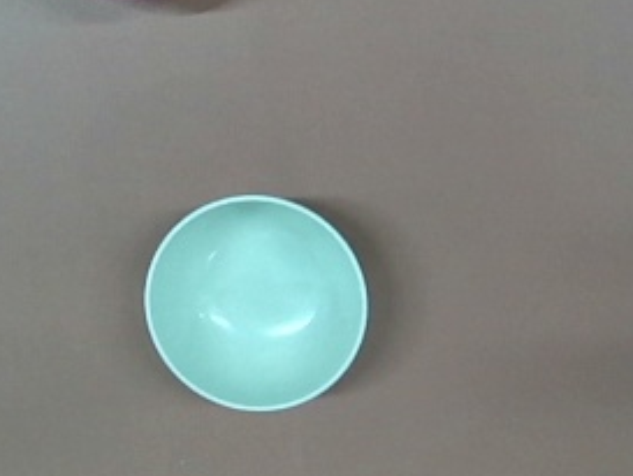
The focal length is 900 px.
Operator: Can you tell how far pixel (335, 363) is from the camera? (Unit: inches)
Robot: Depth: 22.3 in.
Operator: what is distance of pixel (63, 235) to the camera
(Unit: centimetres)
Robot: About 60.5 cm from the camera.
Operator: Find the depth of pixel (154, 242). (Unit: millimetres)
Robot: It's 602 mm away.
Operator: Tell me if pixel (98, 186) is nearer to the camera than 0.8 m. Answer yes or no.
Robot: yes
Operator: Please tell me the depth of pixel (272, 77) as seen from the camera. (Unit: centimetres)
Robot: The camera is 57.3 cm from pixel (272, 77).
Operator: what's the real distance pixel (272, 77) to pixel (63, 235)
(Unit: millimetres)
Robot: Estimated: 175 mm.
